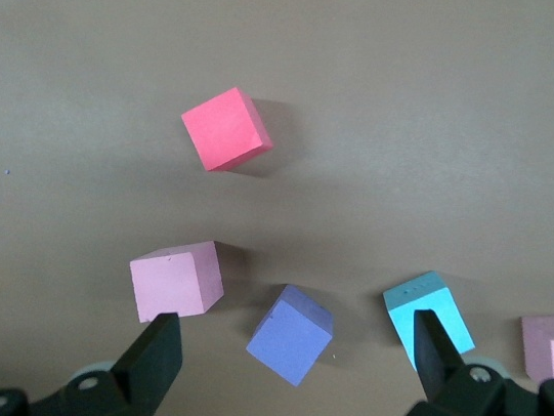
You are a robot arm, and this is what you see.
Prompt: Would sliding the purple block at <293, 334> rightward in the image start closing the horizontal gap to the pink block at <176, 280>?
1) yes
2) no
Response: 2

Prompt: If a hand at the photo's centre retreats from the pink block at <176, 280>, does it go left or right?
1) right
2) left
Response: 1

